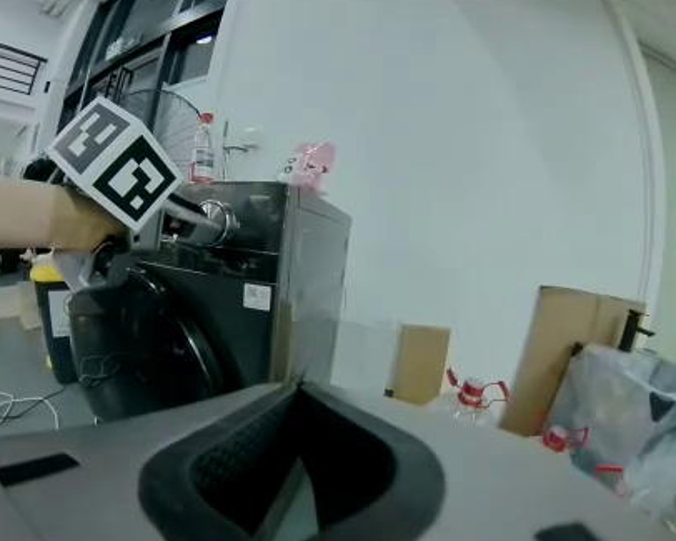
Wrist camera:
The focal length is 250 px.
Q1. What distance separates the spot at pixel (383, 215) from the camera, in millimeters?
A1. 1004 millimeters

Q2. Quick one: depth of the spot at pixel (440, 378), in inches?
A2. 37.8 inches

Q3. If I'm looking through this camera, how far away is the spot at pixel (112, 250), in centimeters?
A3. 17.6 centimeters

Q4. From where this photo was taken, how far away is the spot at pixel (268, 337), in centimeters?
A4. 32.6 centimeters

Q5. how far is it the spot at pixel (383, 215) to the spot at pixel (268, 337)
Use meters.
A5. 0.797 meters

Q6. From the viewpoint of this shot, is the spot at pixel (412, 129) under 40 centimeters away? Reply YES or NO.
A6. NO

